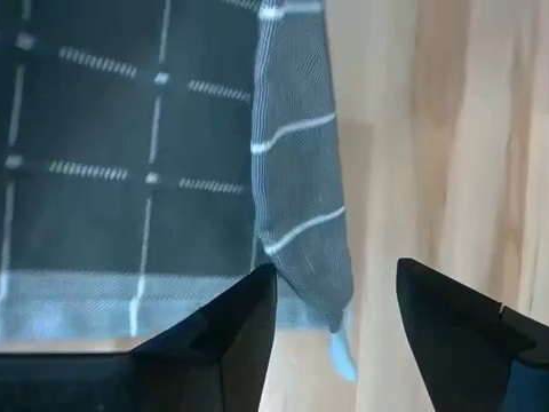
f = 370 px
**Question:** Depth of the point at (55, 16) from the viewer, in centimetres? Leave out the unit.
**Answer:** 10.5

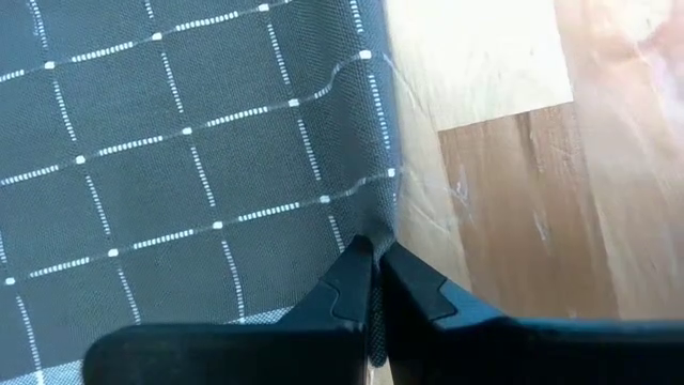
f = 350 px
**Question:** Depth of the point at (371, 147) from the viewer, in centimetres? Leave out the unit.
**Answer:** 10.1

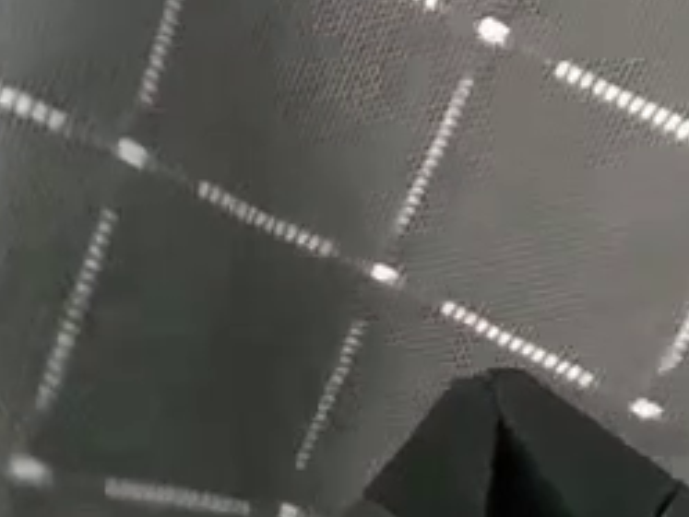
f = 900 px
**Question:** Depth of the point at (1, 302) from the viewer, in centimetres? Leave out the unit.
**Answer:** 11.0

